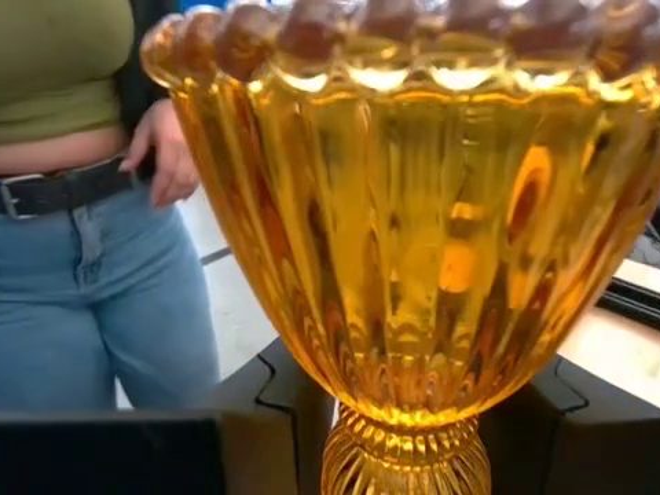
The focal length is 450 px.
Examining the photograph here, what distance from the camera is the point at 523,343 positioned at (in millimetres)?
62

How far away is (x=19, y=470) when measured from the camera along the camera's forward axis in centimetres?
3.6

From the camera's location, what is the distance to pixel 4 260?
599 mm

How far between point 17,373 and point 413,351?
0.757m

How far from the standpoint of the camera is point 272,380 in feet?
0.222

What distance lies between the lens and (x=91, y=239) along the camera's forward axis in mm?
640

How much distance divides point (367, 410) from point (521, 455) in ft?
0.084

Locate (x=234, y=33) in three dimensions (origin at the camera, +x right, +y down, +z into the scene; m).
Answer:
(-0.011, -0.024, 0.050)

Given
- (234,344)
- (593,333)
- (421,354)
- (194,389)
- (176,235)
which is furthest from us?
(234,344)

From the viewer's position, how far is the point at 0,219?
58.6 centimetres

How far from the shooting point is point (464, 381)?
0.208 ft

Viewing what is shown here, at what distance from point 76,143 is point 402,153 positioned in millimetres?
661

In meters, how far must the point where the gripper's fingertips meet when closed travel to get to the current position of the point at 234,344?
1.761

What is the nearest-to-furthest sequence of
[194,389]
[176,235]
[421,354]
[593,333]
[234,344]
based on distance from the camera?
[421,354] → [593,333] → [176,235] → [194,389] → [234,344]

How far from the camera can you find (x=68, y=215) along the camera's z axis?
61.7 centimetres

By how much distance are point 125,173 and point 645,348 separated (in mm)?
755

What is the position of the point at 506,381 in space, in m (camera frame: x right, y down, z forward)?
(0.027, 0.020, 0.066)

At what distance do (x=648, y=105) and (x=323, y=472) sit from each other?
73 mm

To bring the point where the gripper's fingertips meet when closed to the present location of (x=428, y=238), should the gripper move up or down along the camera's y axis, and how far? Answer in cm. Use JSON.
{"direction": "up", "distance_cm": 1.9}

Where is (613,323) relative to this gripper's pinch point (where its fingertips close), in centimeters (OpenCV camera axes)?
(38.4, 9.0, 49.5)

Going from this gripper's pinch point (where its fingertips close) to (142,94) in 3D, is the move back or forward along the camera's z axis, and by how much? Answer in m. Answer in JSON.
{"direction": "forward", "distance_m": 0.515}

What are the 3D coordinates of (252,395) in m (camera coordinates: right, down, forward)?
(-0.011, 0.021, 0.063)

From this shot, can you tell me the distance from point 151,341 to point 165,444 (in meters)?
0.767

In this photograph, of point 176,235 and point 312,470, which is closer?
point 312,470

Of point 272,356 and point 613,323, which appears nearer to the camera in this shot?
point 272,356

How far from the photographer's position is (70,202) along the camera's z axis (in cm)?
61.6

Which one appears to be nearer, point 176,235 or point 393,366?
point 393,366
